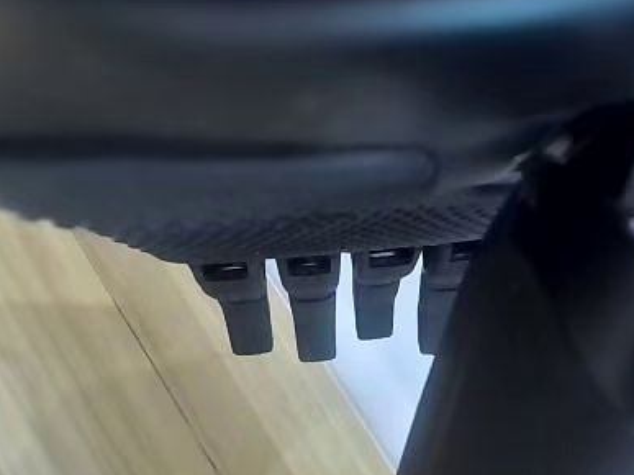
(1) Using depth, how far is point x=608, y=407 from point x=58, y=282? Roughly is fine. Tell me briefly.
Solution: ~21 cm
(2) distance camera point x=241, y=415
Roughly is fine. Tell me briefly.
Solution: Depth: 26 cm.
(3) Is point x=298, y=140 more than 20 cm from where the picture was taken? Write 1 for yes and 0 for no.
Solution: 0
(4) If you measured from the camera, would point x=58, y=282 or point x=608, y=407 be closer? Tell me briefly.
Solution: The closer one is point x=608, y=407.
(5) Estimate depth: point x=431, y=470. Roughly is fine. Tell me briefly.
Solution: It's 7 cm away.
